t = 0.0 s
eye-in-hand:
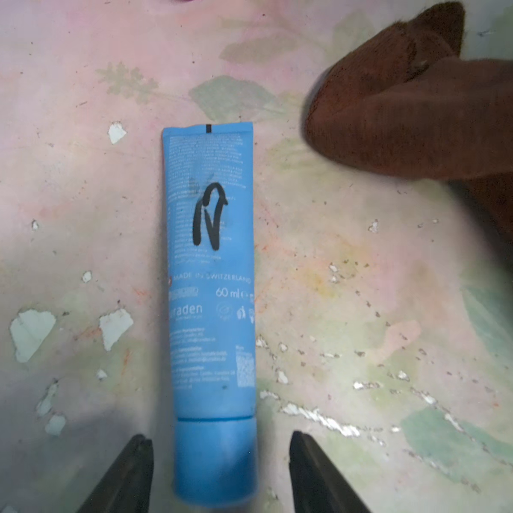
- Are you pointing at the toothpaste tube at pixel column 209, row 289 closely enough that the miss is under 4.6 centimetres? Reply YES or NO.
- YES.
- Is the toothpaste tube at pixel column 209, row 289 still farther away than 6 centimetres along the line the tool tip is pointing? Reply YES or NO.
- NO.
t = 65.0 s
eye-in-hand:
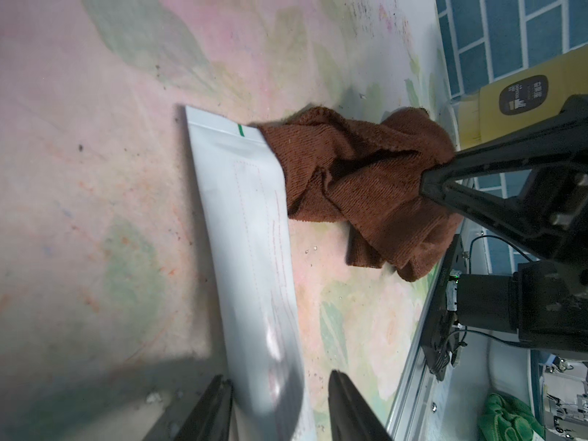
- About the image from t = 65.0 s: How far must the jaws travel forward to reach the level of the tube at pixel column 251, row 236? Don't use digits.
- Three centimetres.
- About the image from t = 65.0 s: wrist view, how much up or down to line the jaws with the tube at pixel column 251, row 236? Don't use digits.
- Four centimetres up.
